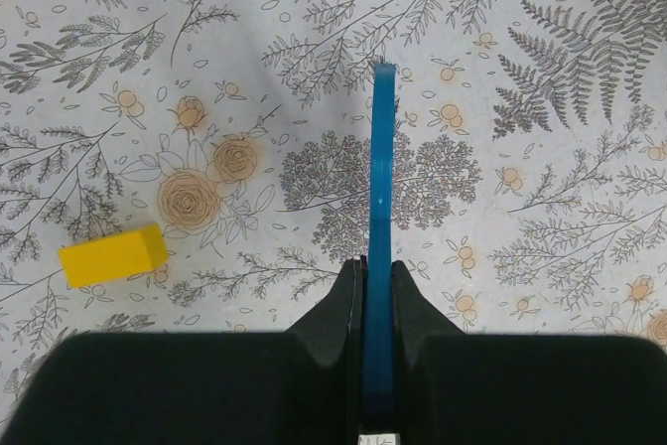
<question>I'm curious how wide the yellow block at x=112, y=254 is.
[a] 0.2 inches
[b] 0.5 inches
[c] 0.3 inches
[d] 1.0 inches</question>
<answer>d</answer>
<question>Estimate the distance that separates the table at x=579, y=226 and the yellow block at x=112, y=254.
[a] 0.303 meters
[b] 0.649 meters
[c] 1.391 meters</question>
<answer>a</answer>
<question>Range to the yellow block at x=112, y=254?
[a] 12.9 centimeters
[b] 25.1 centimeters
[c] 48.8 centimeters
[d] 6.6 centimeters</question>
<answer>b</answer>
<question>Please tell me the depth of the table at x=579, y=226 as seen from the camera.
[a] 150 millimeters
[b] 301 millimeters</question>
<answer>b</answer>
